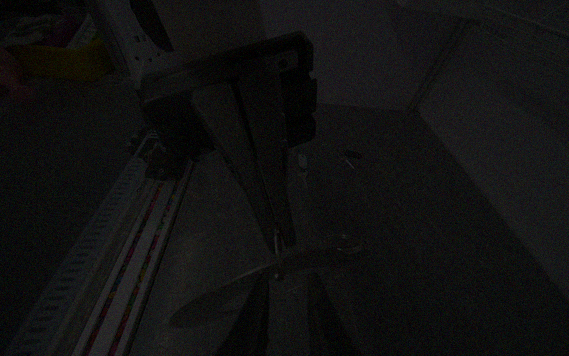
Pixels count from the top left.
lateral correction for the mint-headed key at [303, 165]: Right
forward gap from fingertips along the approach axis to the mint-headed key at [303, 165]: 0.371 m
